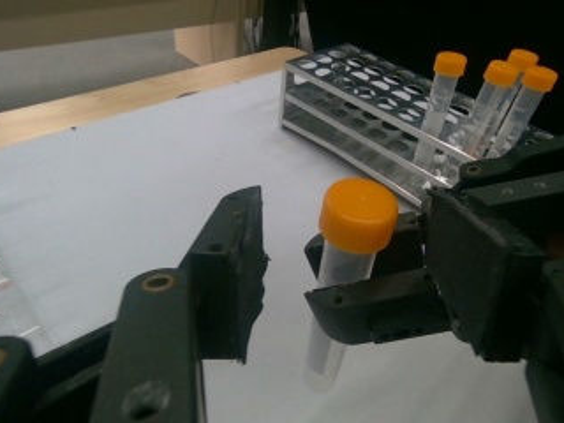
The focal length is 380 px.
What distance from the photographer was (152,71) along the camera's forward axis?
6.614 ft

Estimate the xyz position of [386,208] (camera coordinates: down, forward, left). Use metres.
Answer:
(-0.001, 0.096, -0.027)

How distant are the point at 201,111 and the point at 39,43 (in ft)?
3.993

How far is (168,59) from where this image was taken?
2.153 meters

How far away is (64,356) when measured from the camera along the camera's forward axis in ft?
0.222

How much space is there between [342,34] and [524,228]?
1.365 m

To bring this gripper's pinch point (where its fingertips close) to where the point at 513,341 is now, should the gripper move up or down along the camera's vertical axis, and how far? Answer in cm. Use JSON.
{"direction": "down", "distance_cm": 2.3}

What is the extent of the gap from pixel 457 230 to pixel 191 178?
28.2 cm

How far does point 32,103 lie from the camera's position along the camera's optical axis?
5.470ft

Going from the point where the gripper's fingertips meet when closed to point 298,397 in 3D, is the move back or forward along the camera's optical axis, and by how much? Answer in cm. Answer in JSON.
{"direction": "forward", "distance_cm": 9.8}

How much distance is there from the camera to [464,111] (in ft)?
1.071

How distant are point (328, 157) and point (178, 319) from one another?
0.333 meters

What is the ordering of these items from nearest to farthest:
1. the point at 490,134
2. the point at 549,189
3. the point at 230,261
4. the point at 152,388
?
the point at 152,388
the point at 230,261
the point at 549,189
the point at 490,134

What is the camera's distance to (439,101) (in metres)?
0.277

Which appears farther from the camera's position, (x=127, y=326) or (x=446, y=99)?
(x=446, y=99)

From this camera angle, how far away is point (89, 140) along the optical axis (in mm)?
364

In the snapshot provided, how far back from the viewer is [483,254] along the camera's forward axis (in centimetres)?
7.1

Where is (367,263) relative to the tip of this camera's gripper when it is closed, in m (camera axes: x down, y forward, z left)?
(0.015, 0.011, -0.010)

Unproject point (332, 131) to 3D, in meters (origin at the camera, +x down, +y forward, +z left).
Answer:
(-0.080, 0.380, -0.051)

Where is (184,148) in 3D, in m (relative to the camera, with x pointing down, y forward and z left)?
(-0.059, 0.369, 0.092)

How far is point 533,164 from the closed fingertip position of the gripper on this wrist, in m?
0.077

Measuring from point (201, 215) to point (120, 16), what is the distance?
1414mm

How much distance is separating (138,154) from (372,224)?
0.307 meters

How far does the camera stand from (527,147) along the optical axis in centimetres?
13.4

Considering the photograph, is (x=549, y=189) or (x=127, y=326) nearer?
(x=127, y=326)

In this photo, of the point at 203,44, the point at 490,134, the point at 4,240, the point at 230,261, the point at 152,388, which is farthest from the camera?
the point at 203,44

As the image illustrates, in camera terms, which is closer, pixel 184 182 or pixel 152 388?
pixel 152 388
